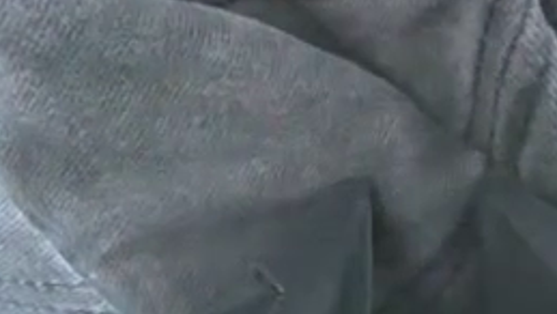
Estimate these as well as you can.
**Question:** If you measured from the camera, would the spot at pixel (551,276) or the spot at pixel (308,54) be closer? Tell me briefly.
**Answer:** Should be the spot at pixel (551,276).

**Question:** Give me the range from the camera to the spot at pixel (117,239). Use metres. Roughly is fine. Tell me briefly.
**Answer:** That's 0.11 m.

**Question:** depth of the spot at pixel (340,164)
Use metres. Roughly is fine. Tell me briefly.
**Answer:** About 0.10 m.

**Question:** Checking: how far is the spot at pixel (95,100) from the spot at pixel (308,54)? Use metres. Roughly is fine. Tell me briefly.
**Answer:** Close to 0.03 m.

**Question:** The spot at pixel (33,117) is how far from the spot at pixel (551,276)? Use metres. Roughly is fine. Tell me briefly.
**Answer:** Best guess: 0.07 m.

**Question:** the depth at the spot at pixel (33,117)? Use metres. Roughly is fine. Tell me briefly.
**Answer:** Maybe 0.10 m.

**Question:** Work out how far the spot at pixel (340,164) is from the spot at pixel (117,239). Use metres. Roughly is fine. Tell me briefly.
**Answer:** Best guess: 0.03 m.

